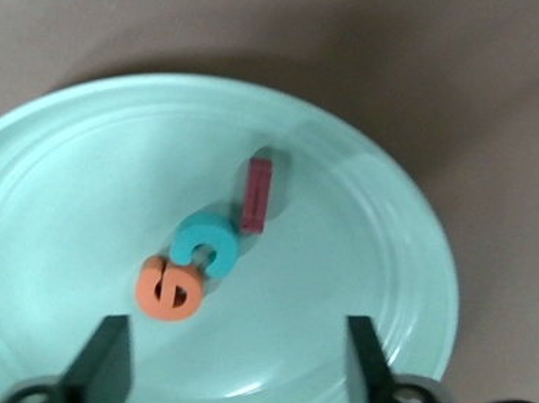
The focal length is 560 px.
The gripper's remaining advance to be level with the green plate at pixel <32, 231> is 1.5in.
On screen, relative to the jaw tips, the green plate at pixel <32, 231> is higher.
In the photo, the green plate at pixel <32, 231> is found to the left of the gripper.
